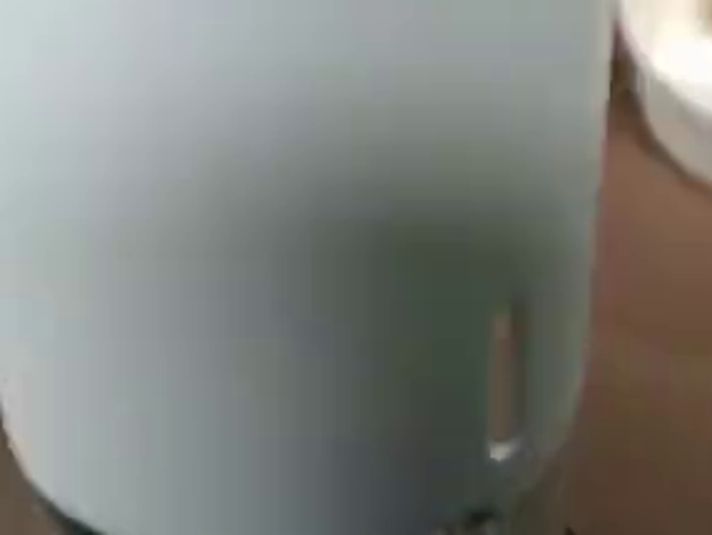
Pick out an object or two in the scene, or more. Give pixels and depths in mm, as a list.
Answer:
- oil pot (245, 95): 66 mm

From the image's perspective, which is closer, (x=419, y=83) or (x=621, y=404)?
(x=419, y=83)

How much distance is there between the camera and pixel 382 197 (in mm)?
72

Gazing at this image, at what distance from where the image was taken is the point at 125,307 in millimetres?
76

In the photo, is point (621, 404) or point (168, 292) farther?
point (621, 404)

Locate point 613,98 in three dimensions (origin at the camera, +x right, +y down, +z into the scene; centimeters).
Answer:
(8.7, -5.7, 32.0)

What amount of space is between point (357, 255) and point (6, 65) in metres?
0.029

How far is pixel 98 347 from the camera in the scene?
0.079 m

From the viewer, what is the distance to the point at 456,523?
0.093 metres

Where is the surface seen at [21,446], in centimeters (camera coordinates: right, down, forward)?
(-3.3, 1.7, 9.6)

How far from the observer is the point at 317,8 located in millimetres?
63

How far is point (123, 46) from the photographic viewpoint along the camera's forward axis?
0.065m

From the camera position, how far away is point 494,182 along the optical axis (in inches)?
2.97

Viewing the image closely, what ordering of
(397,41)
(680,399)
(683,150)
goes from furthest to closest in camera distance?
(683,150)
(680,399)
(397,41)

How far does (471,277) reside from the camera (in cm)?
7.9
